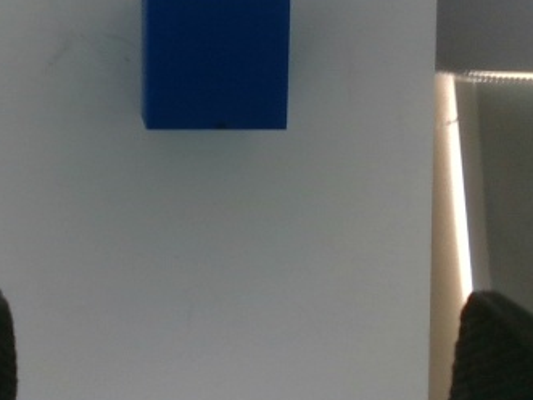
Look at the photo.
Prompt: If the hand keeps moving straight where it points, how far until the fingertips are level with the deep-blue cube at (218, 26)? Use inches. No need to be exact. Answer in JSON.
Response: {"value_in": 6}

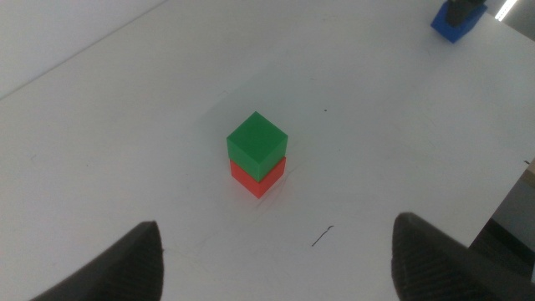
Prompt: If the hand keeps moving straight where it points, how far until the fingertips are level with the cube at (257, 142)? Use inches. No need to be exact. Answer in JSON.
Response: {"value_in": 11}

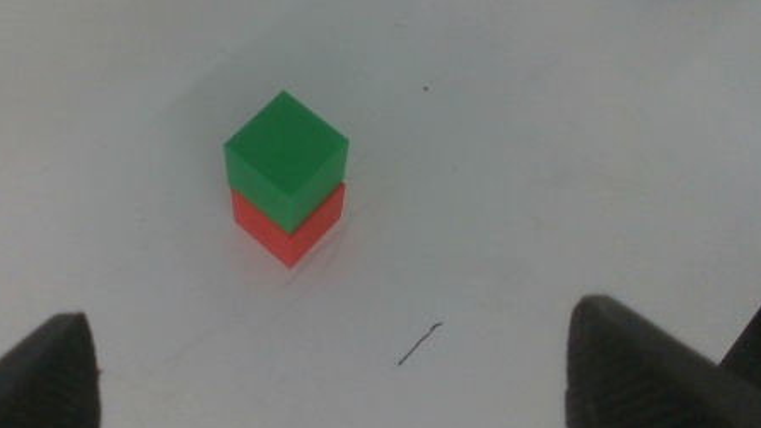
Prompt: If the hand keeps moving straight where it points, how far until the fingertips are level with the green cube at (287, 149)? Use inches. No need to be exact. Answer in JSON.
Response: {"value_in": 12}

